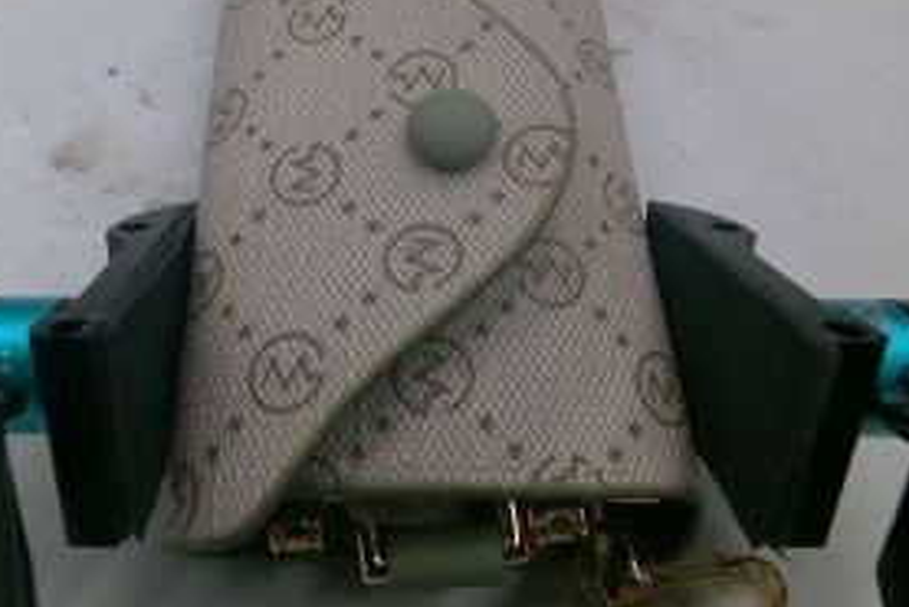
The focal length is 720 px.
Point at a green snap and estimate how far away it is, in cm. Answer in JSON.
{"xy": [451, 123], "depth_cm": 8.3}
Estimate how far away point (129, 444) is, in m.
0.07
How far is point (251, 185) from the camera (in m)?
0.09
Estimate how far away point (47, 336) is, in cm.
6.3
